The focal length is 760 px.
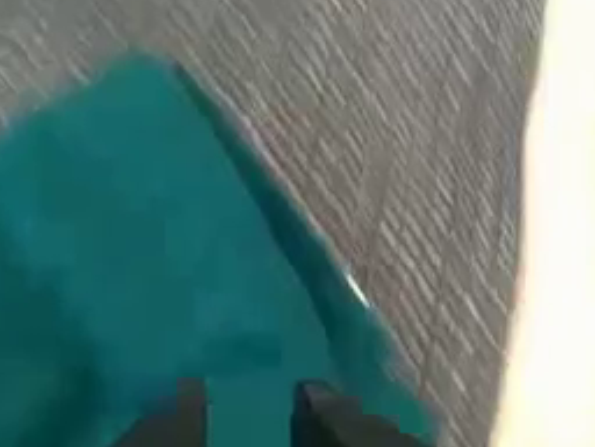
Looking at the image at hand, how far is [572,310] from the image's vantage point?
0.760 feet

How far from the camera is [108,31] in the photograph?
0.664 ft

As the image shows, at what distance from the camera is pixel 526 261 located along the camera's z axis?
23.1cm

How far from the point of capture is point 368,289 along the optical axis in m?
0.21

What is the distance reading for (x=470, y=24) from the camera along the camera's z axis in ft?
0.81

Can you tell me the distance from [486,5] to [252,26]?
0.08 metres

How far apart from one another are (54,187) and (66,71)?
1.32 inches

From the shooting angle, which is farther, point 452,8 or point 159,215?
point 452,8

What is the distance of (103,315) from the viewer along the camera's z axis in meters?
0.18

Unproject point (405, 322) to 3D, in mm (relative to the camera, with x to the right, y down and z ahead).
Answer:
(29, 27, 211)

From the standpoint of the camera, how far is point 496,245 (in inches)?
9.04

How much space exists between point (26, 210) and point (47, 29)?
0.05 metres

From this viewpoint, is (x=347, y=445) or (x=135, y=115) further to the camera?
(x=135, y=115)

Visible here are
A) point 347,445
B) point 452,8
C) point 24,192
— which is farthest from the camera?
point 452,8

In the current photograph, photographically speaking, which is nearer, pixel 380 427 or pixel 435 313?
pixel 380 427

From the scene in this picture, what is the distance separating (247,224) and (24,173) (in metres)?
0.06

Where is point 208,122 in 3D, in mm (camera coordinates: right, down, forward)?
(-25, -27, 205)

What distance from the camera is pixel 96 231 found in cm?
18.3

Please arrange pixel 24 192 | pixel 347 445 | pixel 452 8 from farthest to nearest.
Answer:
pixel 452 8, pixel 24 192, pixel 347 445

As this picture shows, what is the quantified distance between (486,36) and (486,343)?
0.315 ft

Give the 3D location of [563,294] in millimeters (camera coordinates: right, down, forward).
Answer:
(76, 21, 232)

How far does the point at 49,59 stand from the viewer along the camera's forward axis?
19.4 centimetres
